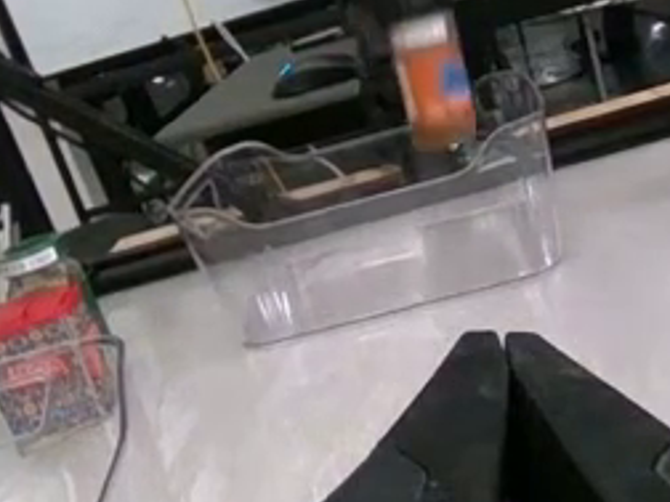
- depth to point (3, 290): 58.8 centimeters.
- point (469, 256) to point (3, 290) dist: 30.3 centimeters.
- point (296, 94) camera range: 115.1 centimeters.
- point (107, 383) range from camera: 60.8 centimeters.
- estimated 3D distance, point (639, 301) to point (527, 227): 9.0 centimeters.
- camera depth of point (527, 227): 54.2 centimeters.
